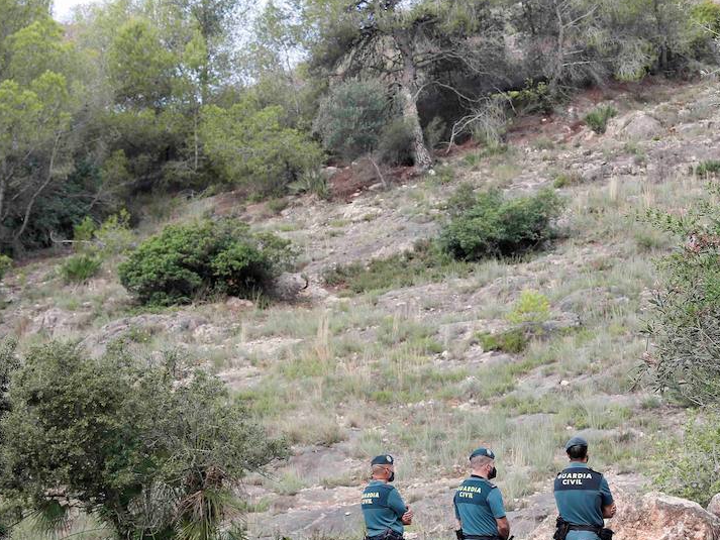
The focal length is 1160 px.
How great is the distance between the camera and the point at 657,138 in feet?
137

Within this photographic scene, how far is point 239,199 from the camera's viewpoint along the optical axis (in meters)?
47.1

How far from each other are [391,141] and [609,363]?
2212cm

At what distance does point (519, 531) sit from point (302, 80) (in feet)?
116

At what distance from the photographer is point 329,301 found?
34.8 meters

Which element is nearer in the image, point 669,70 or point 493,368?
point 493,368

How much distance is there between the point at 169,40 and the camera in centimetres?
5248

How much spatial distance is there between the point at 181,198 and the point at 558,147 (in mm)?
15709

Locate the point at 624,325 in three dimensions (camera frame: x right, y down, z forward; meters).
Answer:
(6.18, 1.30, 26.83)

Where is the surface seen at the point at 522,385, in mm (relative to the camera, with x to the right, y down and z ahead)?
(3541, 2507, 25076)

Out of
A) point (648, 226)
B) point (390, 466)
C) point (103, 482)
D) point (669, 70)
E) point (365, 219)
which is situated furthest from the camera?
point (669, 70)

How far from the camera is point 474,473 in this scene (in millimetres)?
11609

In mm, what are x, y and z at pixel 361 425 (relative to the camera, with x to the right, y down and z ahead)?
(24, 3235, 24058)

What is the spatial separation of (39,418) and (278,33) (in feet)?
115

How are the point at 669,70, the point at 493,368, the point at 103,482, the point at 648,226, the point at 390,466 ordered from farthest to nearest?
the point at 669,70
the point at 648,226
the point at 493,368
the point at 103,482
the point at 390,466

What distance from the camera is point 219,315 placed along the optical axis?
3361cm

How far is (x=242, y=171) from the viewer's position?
153 ft

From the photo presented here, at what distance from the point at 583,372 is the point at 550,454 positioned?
196 inches

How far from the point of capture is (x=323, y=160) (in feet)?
154

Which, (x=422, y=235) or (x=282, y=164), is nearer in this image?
(x=422, y=235)

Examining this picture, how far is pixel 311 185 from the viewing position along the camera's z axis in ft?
149

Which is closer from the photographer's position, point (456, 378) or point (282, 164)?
point (456, 378)

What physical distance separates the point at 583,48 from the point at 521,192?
39.4 feet
